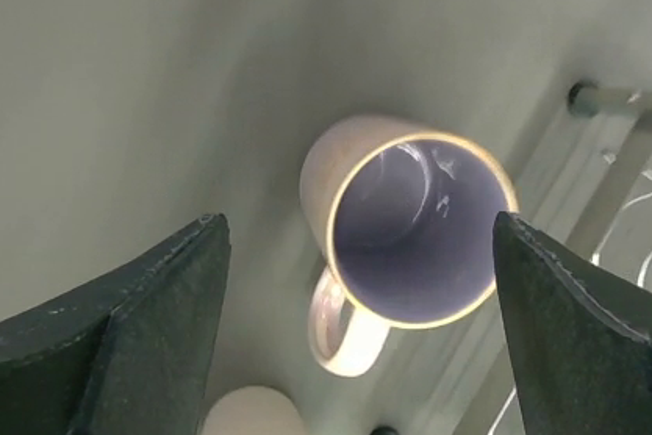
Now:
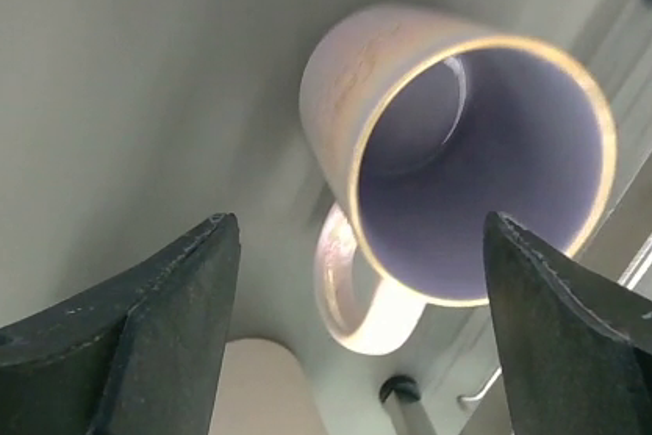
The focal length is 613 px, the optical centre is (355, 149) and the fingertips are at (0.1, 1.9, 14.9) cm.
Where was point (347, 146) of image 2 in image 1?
[327, 205]
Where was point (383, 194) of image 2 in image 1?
[363, 260]
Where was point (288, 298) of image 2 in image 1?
[287, 352]
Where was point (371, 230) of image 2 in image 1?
[347, 274]
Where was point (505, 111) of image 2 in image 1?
[451, 198]
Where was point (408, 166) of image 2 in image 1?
[384, 239]
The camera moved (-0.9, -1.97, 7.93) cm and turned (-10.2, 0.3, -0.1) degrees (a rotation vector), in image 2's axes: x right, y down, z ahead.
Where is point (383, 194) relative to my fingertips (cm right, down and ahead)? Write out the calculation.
In image 1: (363, 260)
Lens distortion: small
Without the rotation = (363, 260) rotated by (10.2, -0.3, 0.1) degrees = (360, 150)
Disparity in y = 150 - 194 = -44 px
Pixels from centre = 150 - 149 = 1 px
Depth = (focal length * move down - pixels from centre * move ahead) / disparity = (613 * (-1.97) - 1 * 7.93) / (-44) = (-1207.61 - 7.93) / (-44) = -1215.54 / (-44) = 27.6 cm
Right of the camera = (x - centre x) * depth / focal length = (383 - 355) * 27.6 / 613 = 1.3 cm
Down from the camera = (y - centre y) * depth / focal length = (194 - 149) * 27.6 / 613 = 2.0 cm
Offset = (right, down, depth) - fingertips = (1.3, 2.0, 27.6) - (0.1, 1.9, 14.9) = (1.2, 0.1, 12.7) cm
Between the fingers? no
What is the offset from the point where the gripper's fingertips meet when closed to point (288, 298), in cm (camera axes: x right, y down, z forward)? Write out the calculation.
In image 1: (287, 352)
Lens distortion: small
Without the rotation = (287, 352) rotated by (10.2, -0.3, 0.1) degrees = (286, 236)
Disparity in y = 236 - 298 = -62 px
Pixels from centre = 236 - 149 = 87 px
Depth = (focal length * move down - pixels from centre * move ahead) / disparity = (613 * (-1.97) - 87 * 7.93) / (-62) = (-1207.61 - 689.91) / (-62) = -1897.52 / (-62) = 30.6 cm
Right of the camera = (x - centre x) * depth / focal length = (288 - 355) * 30.6 / 613 = -3.3 cm
Down from the camera = (y - centre y) * depth / focal length = (298 - 149) * 30.6 / 613 = 7.4 cm
Offset = (right, down, depth) - fingertips = (-3.3, 7.4, 30.6) - (0.1, 1.9, 14.9) = (-3.4, 5.5, 15.7) cm
Between the fingers? no
